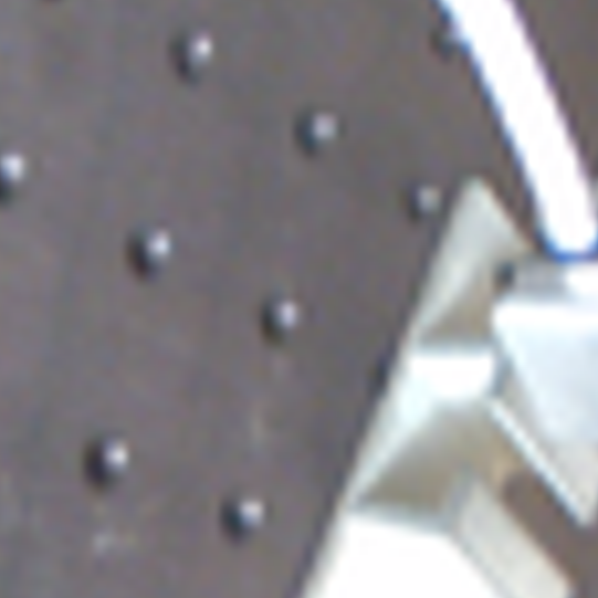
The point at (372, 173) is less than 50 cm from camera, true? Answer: yes
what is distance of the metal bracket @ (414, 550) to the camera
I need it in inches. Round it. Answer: 7 in
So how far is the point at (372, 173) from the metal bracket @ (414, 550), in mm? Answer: 50 mm
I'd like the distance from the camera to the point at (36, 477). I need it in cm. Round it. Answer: 15 cm
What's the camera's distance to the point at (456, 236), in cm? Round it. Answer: 20 cm
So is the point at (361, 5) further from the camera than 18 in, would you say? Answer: no
